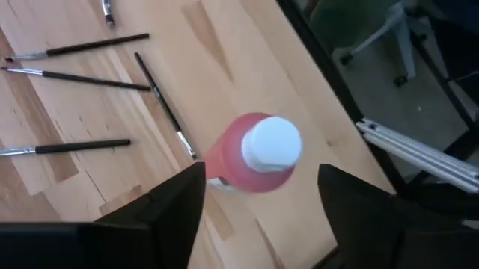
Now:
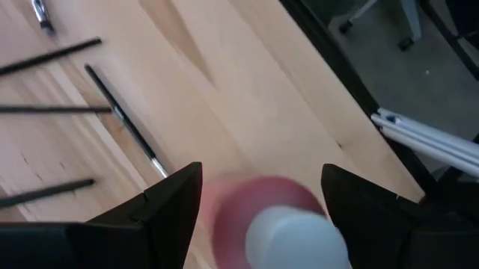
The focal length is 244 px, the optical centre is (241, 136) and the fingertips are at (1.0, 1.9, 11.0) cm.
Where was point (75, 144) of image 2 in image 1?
[119, 111]
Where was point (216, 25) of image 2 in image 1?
[240, 37]
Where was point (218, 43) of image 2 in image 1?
[240, 51]
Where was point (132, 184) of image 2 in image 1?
[159, 149]
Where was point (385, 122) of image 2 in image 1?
[367, 129]
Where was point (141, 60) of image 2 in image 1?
[178, 55]
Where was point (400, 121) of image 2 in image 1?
[379, 129]
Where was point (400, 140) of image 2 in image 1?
[378, 145]
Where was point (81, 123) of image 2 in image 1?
[125, 96]
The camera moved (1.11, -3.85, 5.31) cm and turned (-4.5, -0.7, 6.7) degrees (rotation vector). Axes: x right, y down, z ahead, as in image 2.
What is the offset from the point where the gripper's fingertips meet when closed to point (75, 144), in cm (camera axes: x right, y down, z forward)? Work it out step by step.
In image 1: (119, 111)
Lens distortion: small
With the camera's turn undone = (119, 111) rotated by (4.5, 0.7, -6.7) degrees = (118, 106)
Shift in x = 118 - 75 = 43 px
Pixels from centre = 118 - 241 = -123 px
Depth = (focal length × move right - pixels from centre × move ahead) / shift = (244 × 1.11 - (-123) × 5.31) / 43 = (270.84 - (-653.13)) / 43 = 923.97 / 43 = 21.5 cm
Right of the camera ≈ -14.8 cm
Down from the camera ≈ 0.7 cm
From the fingertips = (right, down, depth) - fingertips = (-14.8, 0.7, 21.5) - (1.0, 1.9, 11.0) = (-15.8, -1.2, 10.5) cm
If I closed now, would that point be between the fingertips? no
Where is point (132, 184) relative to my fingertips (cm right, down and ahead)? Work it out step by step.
In image 1: (159, 149)
Lens distortion: small
With the camera's turn undone = (159, 149) rotated by (4.5, 0.7, -6.7) degrees = (163, 139)
Shift in y = 139 - 184 = -45 px
Pixels from centre = 139 - 136 = 3 px
Depth = (focal length × move down - pixels from centre × move ahead) / shift = (244 × (-3.85) - 3 × 5.31) / (-45) = (-939.4 - 15.93) / (-45) = -955.33 / (-45) = 21.2 cm
Right of the camera ≈ -9.6 cm
Down from the camera ≈ 4.3 cm
From the fingertips = (right, down, depth) - fingertips = (-9.6, 4.3, 21.2) - (1.0, 1.9, 11.0) = (-10.6, 2.4, 10.2) cm
If I closed now, would that point be between the fingertips? no
